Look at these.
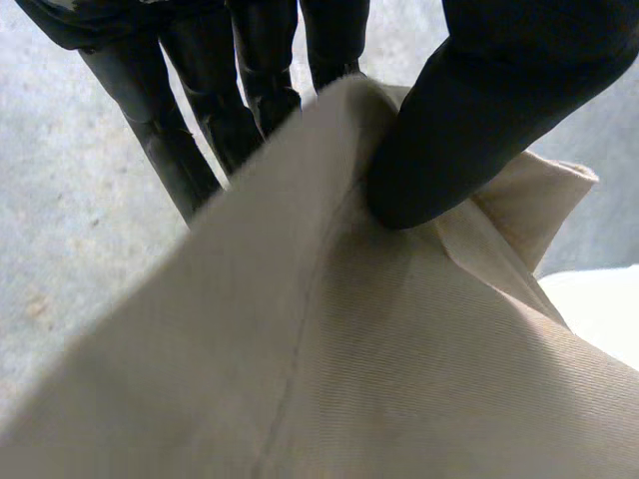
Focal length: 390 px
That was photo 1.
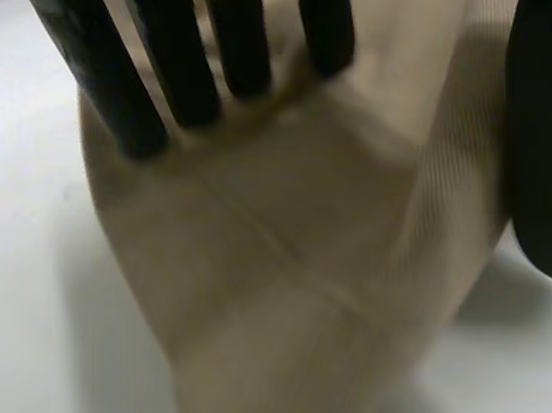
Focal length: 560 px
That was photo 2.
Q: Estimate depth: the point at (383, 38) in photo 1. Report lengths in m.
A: About 0.826 meters.
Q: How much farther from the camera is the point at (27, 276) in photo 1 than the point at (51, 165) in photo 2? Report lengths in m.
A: 0.144 meters.
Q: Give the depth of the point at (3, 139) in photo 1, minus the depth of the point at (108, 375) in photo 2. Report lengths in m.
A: 0.272 meters.
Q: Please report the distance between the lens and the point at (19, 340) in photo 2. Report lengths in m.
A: About 0.300 meters.
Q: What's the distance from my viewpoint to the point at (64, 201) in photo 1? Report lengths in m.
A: About 0.572 meters.
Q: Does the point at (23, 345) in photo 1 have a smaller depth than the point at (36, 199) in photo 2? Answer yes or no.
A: No.
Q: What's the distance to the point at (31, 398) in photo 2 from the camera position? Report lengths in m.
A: About 0.279 meters.
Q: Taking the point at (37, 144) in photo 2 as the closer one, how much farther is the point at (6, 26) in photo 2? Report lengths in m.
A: About 0.146 meters.
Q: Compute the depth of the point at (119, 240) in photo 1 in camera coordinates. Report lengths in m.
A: About 0.592 meters.
